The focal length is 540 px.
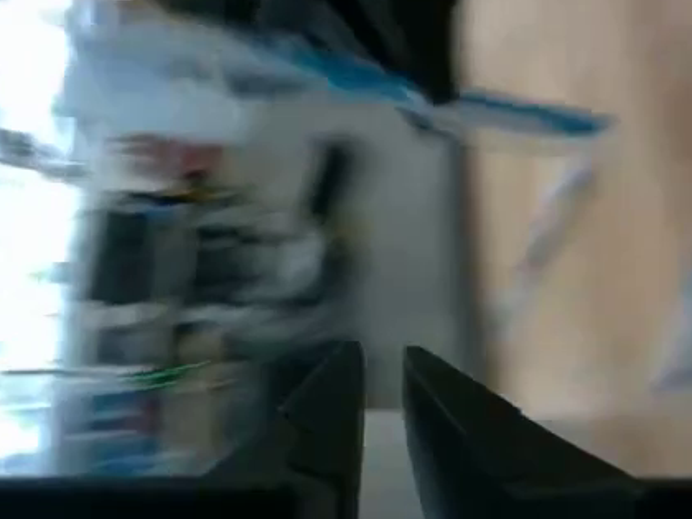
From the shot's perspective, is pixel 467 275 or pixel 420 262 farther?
pixel 420 262

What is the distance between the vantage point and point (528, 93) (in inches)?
20.49

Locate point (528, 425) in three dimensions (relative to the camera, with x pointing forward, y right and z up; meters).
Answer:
(0.071, 0.024, -0.022)

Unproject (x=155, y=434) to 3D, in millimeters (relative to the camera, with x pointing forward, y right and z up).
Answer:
(3245, -1182, -1083)

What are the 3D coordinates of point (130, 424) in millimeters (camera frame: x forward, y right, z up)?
(3237, -1334, -1021)

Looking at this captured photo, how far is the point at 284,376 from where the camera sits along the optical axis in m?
3.12

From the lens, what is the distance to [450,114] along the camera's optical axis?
183 millimetres

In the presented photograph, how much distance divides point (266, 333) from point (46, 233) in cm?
152.4

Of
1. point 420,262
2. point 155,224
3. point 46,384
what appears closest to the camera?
point 420,262

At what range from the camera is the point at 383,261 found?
2830 mm

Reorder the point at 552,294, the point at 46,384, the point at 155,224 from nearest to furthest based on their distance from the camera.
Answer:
the point at 552,294, the point at 46,384, the point at 155,224

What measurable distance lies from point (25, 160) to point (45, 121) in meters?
0.29

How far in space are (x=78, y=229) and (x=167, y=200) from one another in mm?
587

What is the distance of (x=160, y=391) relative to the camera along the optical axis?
333.2 cm

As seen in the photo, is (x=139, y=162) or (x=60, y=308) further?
(x=139, y=162)

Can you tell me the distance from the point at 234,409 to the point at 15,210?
6.064 feet

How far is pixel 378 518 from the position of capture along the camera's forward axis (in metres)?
0.33

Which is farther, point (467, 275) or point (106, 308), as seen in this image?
point (106, 308)

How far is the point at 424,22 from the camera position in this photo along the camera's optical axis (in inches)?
6.94

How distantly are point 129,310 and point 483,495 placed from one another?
11.705ft

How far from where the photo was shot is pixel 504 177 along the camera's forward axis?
537 mm

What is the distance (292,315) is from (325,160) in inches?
40.83

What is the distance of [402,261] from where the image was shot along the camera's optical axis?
2621mm
